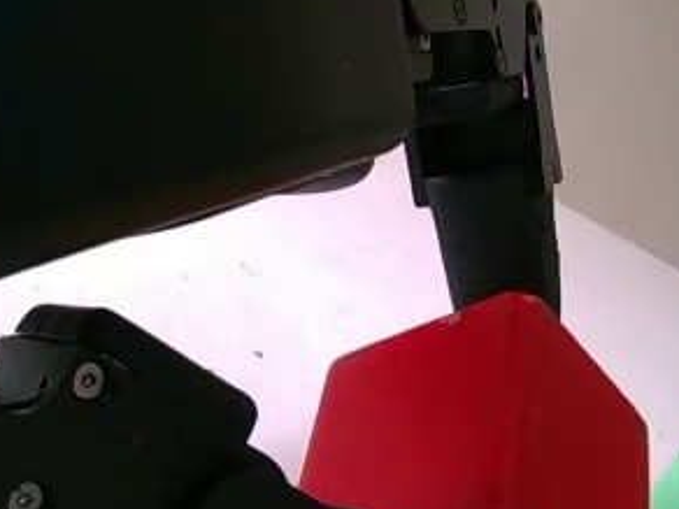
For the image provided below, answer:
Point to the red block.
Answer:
[491, 470]

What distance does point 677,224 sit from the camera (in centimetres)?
46.4

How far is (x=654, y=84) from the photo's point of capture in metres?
0.44

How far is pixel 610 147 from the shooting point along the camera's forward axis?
1.469 feet

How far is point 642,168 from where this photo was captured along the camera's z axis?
453 millimetres

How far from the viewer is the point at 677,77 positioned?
1.458 ft
